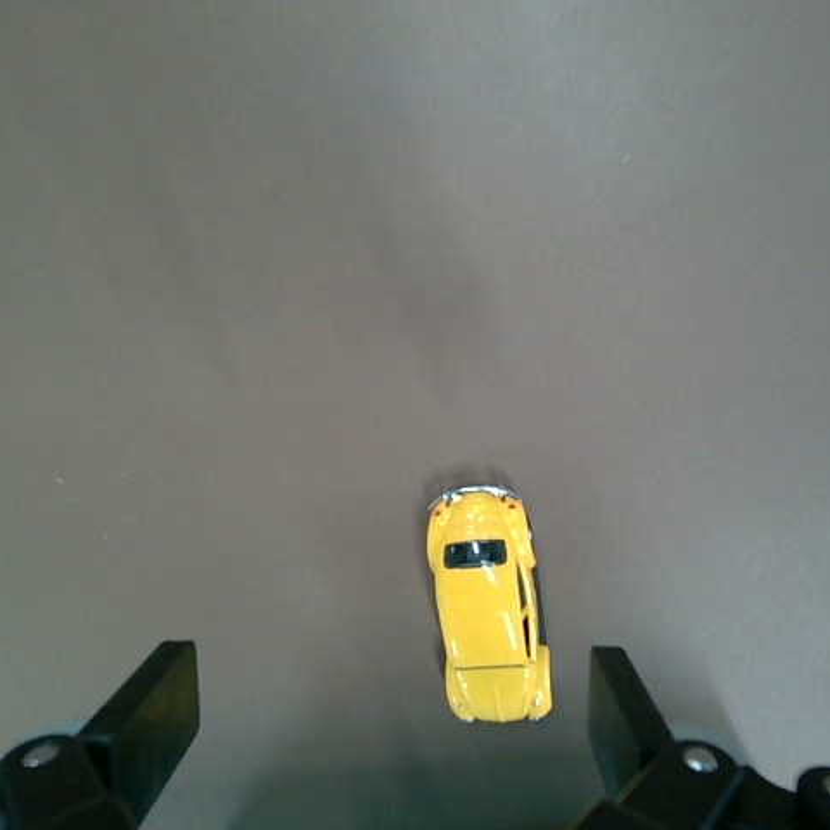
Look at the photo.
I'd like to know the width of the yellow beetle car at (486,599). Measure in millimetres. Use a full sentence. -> The yellow beetle car at (486,599) has a width of 43 millimetres.
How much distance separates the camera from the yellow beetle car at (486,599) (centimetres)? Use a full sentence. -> The distance between the lens and the yellow beetle car at (486,599) is 27.0 centimetres.
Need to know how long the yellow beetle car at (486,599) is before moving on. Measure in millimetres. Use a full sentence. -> Tip to tip, the yellow beetle car at (486,599) measures about 100 millimetres.
